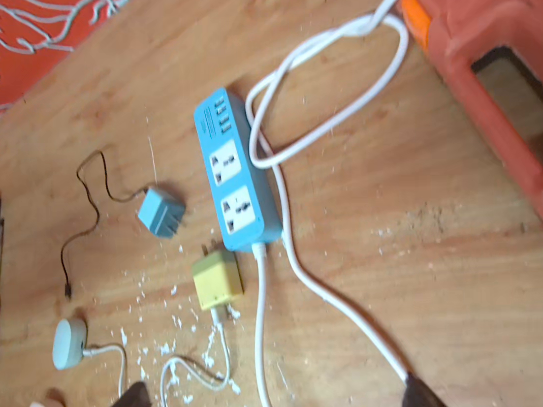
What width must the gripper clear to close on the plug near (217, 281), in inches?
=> 2.0 inches.
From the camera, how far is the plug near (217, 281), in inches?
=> 12.9 inches.
